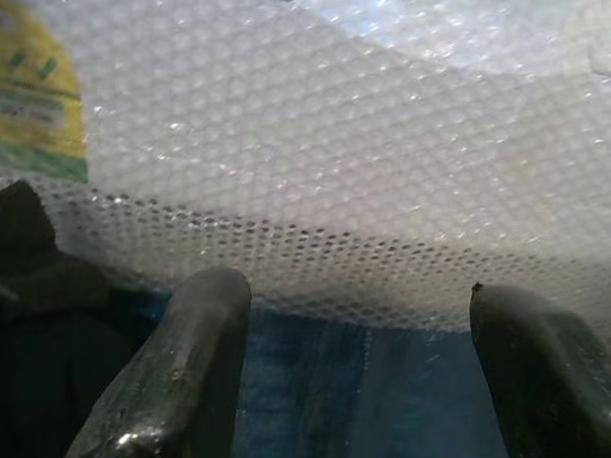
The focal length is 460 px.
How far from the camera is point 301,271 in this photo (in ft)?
0.842

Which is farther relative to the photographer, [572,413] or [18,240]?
[18,240]

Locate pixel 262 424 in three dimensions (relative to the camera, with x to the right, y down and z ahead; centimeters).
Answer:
(-3.1, 14.0, 32.4)

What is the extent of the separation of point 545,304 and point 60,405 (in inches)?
7.95

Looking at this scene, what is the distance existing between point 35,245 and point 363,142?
165 millimetres

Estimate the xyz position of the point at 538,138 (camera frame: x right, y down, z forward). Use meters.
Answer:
(0.114, -0.045, 0.222)

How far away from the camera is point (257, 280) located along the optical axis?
10.23 inches

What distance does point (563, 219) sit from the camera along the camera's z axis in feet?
0.817

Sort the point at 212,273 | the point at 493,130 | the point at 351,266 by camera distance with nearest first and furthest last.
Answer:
the point at 212,273 < the point at 493,130 < the point at 351,266

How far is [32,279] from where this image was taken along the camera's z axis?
212 mm

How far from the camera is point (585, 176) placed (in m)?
0.236

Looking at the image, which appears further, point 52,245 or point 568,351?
point 52,245

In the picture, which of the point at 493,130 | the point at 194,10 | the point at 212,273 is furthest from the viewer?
the point at 493,130

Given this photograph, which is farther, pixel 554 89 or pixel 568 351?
pixel 554 89

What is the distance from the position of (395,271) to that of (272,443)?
168mm

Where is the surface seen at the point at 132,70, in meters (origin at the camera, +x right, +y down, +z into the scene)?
(-0.073, -0.067, 0.197)

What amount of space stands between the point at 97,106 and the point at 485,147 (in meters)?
0.180

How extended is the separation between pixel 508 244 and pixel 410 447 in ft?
0.634

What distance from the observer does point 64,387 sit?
0.204 meters

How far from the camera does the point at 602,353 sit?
6.3 cm

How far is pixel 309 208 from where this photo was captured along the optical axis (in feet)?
0.768

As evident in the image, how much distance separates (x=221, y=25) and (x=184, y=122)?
0.045 m

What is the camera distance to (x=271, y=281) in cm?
26.1
